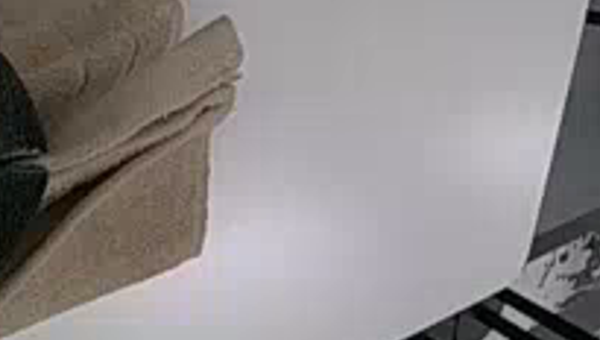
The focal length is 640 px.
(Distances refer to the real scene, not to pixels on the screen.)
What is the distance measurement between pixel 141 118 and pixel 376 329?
1.269 ft

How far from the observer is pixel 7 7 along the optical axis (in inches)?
10.16

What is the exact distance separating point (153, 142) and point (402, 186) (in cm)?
28.4

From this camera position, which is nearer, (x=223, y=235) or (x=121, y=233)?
(x=121, y=233)

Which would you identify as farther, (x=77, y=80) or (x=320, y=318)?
(x=320, y=318)

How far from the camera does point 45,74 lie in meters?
0.28

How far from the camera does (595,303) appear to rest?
10.969 feet

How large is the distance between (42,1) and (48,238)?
12.0 cm

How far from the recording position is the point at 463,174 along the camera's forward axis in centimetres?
62.0

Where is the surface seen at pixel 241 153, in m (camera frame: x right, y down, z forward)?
(-0.041, -0.011, 0.435)

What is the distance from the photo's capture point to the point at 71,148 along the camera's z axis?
0.953ft

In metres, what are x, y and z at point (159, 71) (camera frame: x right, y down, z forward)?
(-0.071, -0.049, 0.313)

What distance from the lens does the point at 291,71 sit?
43.7cm

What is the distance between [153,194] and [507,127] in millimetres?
404

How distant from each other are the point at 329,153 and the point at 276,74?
88mm

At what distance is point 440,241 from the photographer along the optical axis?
634mm

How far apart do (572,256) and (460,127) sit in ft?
8.55

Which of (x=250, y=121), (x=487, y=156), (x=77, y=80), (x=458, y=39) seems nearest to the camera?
(x=77, y=80)

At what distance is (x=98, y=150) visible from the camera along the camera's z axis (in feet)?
1.00

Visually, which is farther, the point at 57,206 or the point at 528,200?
the point at 528,200

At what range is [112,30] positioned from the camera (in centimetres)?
29.5

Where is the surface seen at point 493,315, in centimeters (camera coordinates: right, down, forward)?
(70.5, 53.4, 240.0)

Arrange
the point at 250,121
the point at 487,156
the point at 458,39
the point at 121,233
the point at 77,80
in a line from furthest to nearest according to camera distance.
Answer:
1. the point at 487,156
2. the point at 458,39
3. the point at 250,121
4. the point at 121,233
5. the point at 77,80
